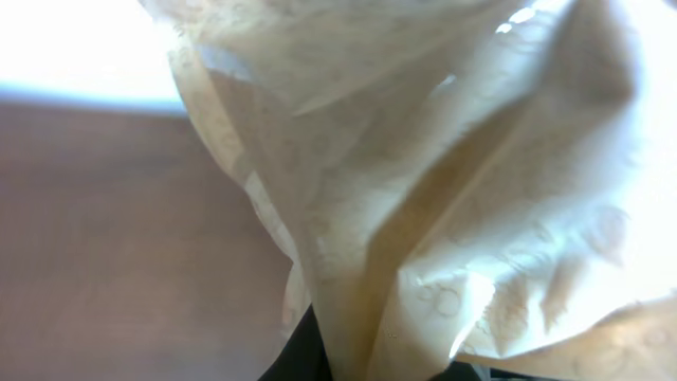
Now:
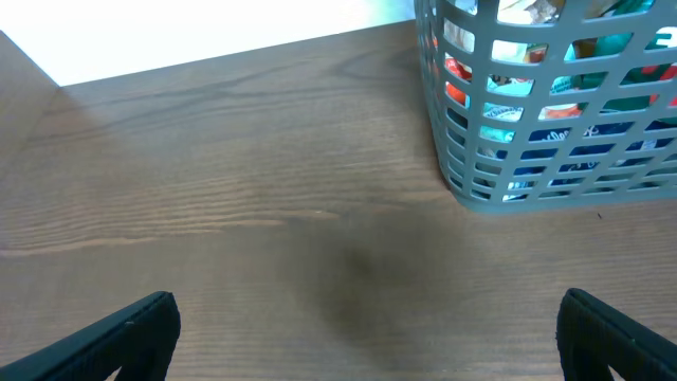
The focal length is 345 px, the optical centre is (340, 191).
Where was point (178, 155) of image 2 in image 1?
[115, 233]
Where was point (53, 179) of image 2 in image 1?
out of view
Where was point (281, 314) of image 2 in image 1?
out of view
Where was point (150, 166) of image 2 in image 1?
[79, 241]
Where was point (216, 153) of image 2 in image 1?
[161, 243]
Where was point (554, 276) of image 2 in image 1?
out of view
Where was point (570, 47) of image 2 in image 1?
out of view
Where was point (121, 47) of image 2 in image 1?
[43, 59]
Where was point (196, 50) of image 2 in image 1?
[144, 88]
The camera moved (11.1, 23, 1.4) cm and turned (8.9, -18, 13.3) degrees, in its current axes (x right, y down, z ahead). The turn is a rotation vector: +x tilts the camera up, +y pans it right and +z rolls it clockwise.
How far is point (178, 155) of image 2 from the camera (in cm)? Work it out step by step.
Same point in image 1: (115, 233)
Lens distortion: small
Without the rotation = (115, 233) rotated by (-8.9, 18, -13.3) degrees = (260, 314)
Parallax in y = 314 - 155 = 159 px
Pixels from centre = 314 - 191 = 123 px
Depth = (focal length * move down - pixels from centre * move ahead) / parallax = (345 * 23 - 123 * 1.4) / 159 = (7935 - 172.2) / 159 = 7762.8 / 159 = 48.8 cm
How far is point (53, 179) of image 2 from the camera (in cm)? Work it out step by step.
Same point in image 1: out of view, so can't triangulate
Depth by eye: about 50.3 cm
